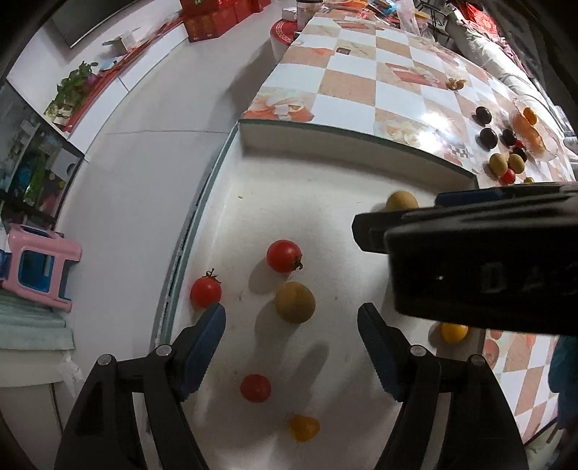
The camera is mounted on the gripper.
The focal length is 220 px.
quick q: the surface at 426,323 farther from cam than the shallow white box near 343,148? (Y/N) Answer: N
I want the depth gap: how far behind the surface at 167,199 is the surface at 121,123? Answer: Approximately 15.2 cm
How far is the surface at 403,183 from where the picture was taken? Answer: Approximately 17.0 cm
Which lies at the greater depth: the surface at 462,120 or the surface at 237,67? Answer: The surface at 237,67
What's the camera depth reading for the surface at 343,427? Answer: Approximately 11.9 cm
